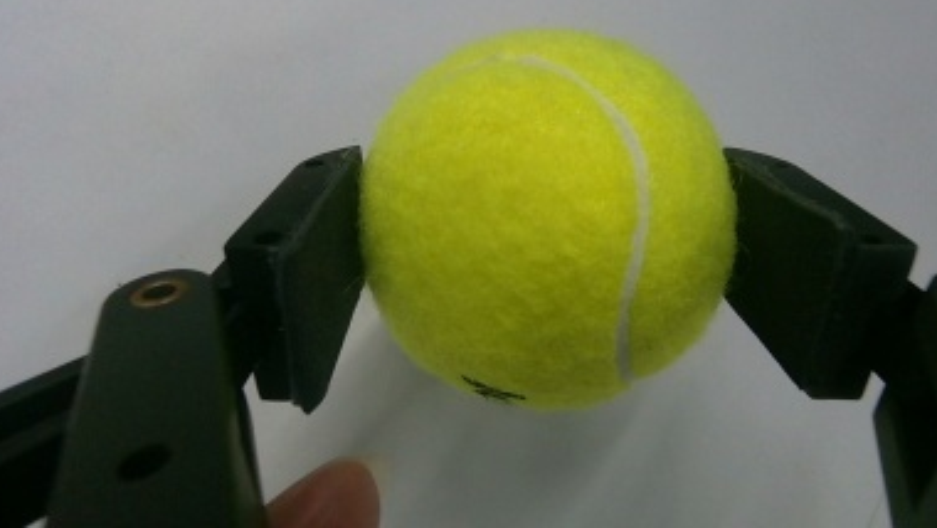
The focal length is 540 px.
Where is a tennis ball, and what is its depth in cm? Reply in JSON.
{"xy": [546, 196], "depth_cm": 7.9}
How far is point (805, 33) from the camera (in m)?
0.221
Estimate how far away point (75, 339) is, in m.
0.131
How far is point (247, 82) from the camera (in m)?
0.169
